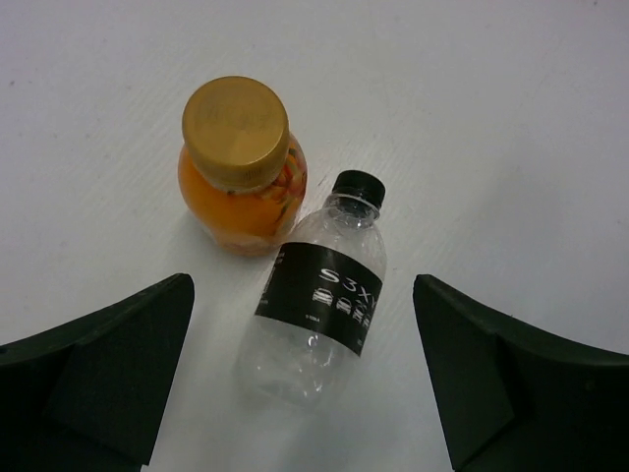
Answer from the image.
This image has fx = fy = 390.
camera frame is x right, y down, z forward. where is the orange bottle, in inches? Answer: (-1.0, -1.1, 5.3)
